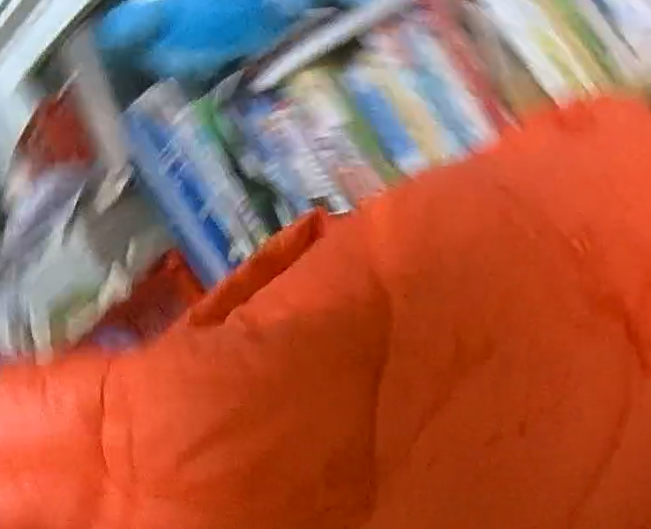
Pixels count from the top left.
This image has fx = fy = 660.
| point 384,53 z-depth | 566 millimetres |
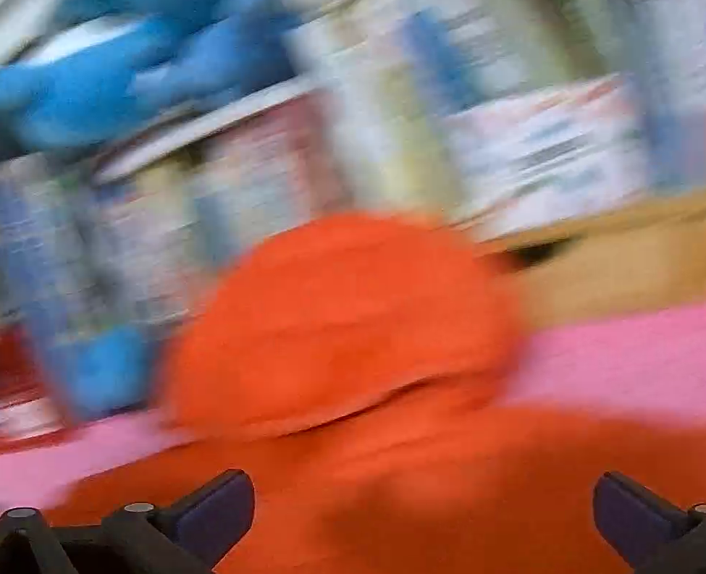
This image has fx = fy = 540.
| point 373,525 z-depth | 218 millimetres |
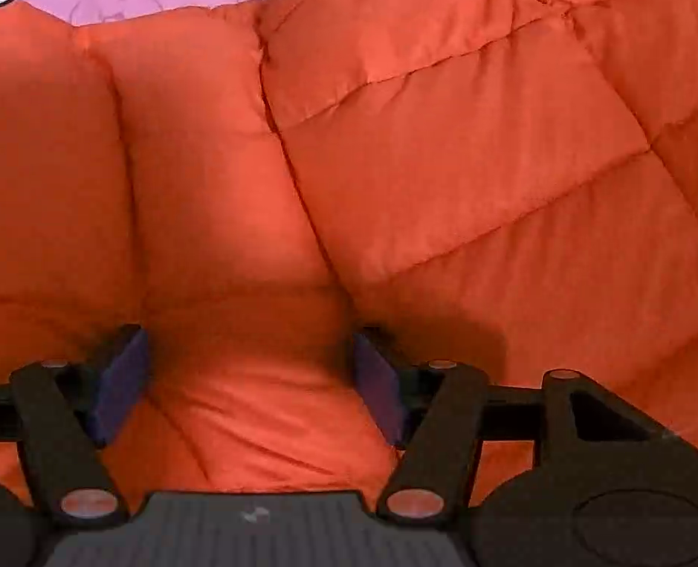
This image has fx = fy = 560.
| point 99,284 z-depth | 136 millimetres |
